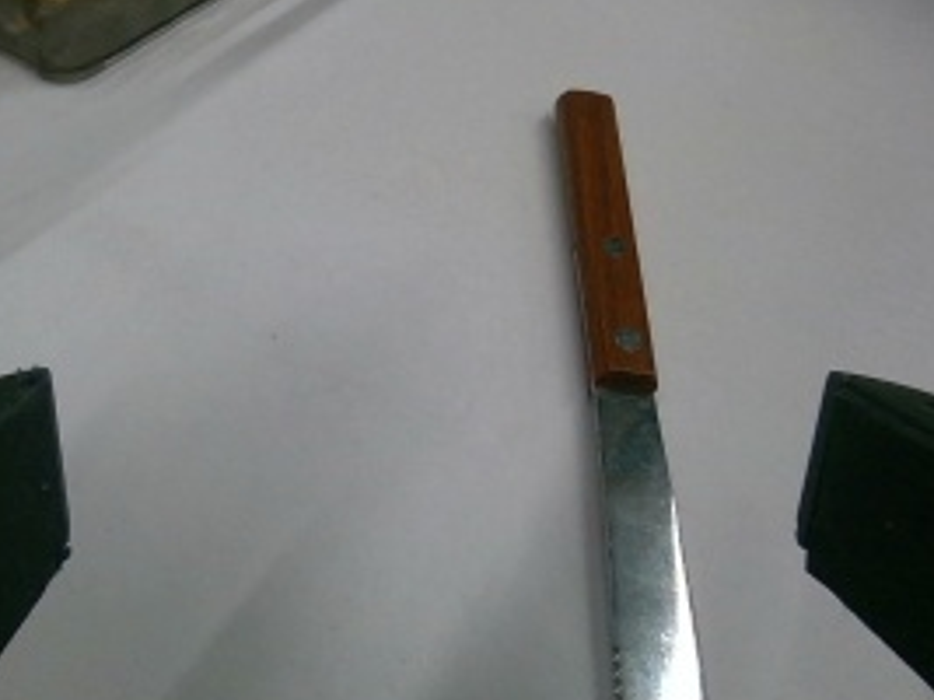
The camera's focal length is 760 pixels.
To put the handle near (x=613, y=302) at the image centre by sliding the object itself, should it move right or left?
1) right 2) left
2) left
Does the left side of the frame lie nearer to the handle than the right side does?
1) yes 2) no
2) no
